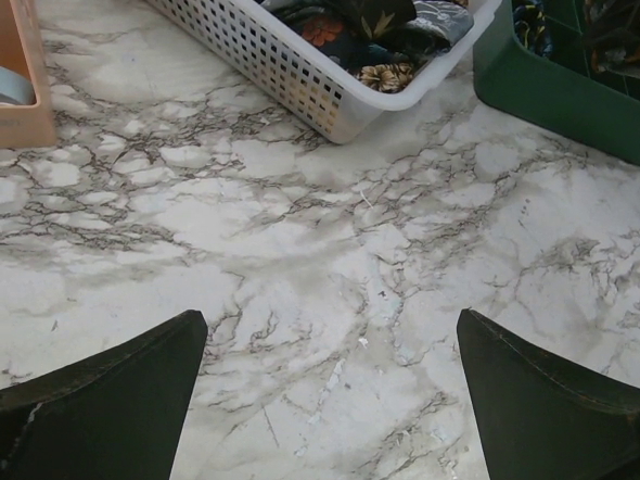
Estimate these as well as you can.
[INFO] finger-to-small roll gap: 30.2 centimetres
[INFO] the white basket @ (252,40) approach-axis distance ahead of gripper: 28.2 centimetres
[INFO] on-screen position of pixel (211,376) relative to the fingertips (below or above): below
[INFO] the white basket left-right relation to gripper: left
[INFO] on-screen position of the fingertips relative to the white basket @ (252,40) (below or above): below
